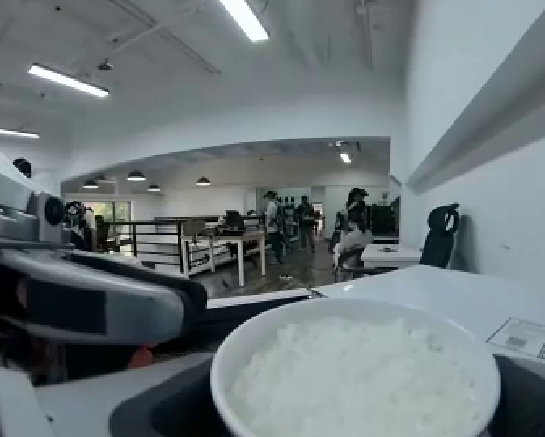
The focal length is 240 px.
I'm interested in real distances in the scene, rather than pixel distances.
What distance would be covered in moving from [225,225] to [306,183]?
1745 mm

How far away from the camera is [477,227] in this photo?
0.864 metres

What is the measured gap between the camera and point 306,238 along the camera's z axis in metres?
5.238

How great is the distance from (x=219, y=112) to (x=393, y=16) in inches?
111.88

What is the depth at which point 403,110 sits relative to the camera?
112.14 inches

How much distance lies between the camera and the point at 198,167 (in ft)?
18.820

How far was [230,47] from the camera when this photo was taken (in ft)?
10.917

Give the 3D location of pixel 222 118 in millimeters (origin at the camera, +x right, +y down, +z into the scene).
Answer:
(-837, -1552, 3904)

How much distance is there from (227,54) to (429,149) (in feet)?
11.287

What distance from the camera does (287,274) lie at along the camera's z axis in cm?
446.9

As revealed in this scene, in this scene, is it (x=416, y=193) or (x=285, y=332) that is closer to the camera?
(x=285, y=332)

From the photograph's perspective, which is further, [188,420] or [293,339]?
[293,339]

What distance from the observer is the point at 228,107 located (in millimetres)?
3865

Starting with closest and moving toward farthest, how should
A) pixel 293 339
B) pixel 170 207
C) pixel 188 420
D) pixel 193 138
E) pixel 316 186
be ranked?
pixel 188 420 < pixel 293 339 < pixel 193 138 < pixel 316 186 < pixel 170 207

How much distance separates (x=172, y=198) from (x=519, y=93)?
636.1cm

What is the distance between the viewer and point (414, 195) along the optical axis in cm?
269.5

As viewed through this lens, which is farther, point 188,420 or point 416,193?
point 416,193

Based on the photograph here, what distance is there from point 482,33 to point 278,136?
3.174m

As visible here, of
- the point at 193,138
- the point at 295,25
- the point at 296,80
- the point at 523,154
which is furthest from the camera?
the point at 193,138

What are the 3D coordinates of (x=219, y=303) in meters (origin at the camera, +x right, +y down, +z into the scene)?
(-0.080, 0.118, 0.349)

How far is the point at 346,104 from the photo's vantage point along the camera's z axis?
315.1cm

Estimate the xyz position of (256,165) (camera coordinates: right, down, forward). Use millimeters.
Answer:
(-357, -1091, 5228)

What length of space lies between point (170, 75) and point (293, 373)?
210.20 inches
